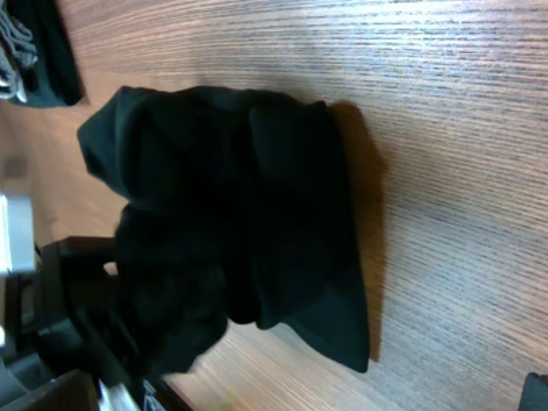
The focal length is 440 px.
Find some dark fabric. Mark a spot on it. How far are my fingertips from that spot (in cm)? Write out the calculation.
Where the fingertips would meet: pixel (317, 393), depth: about 9.5 cm
Dark fabric: pixel (220, 157), depth: about 22.8 cm
Ahead = object depth - fingertip depth = 22.8 - 9.5 = 13.3 cm
Right of the fingertips: about -5.0 cm
Down from the fingertips: about -7.3 cm
Distance = sqrt(ahead^2 + right^2 + down^2) = sqrt(13.3^2 + (-5.0)^2 + (-7.3)^2) = 16.0 cm
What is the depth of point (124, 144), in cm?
23.6
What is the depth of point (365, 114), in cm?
20.6
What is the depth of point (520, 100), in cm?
15.4
